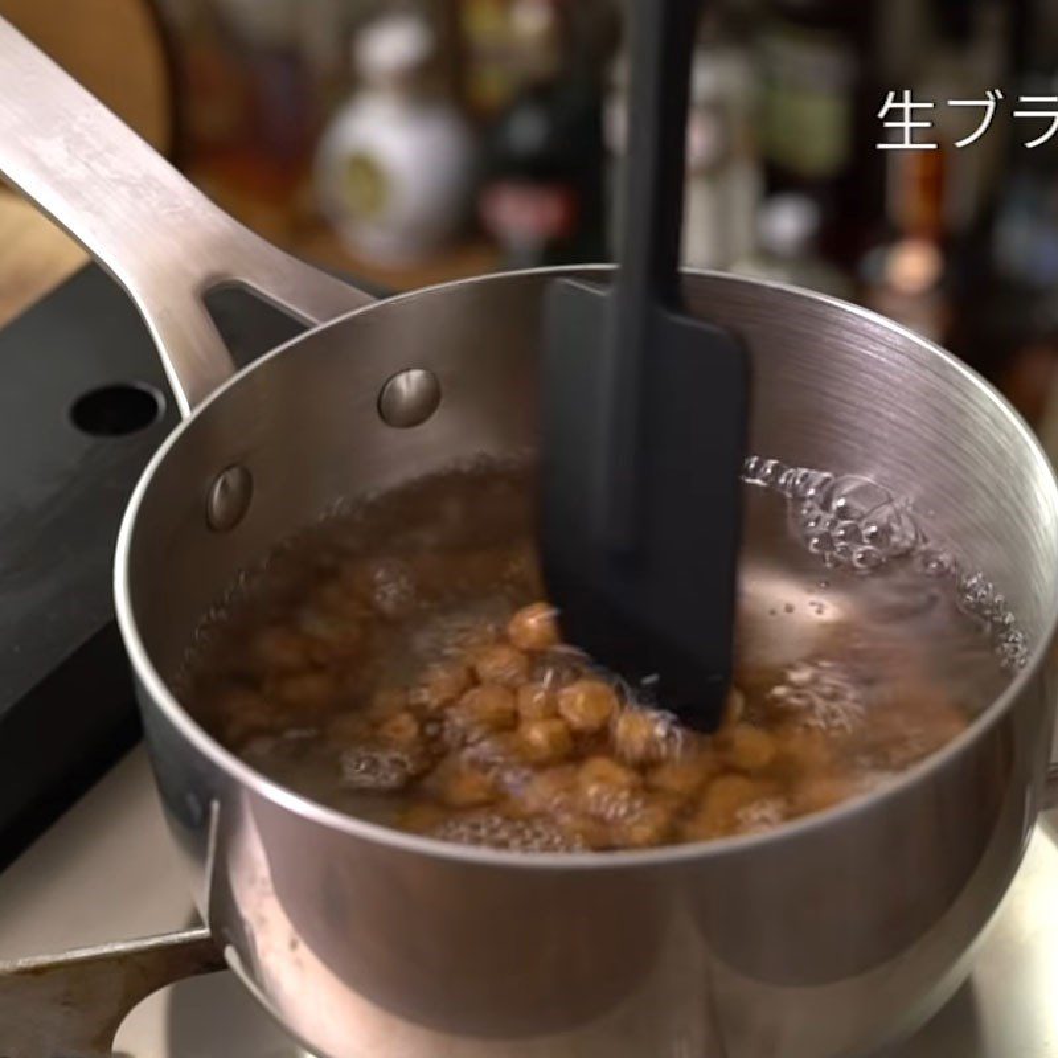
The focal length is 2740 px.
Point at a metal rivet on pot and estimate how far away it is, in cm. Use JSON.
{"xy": [229, 499], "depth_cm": 50.5}
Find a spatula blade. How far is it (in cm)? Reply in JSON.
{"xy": [680, 499], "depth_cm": 46.1}
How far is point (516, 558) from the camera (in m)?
0.525
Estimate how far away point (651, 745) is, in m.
0.462
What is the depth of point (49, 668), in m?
0.507
